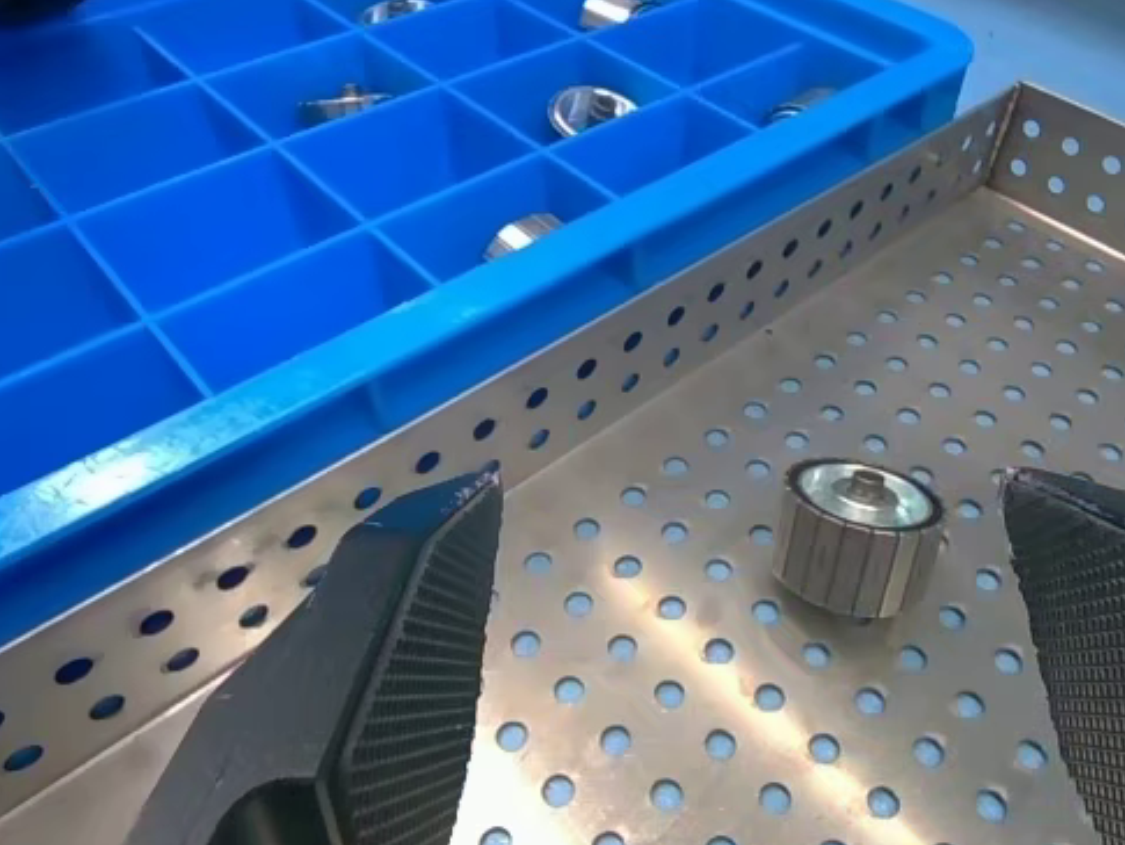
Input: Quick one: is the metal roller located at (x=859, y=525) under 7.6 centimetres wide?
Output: Yes.
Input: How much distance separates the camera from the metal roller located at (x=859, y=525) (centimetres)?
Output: Roughly 20.1 centimetres from the viewpoint.
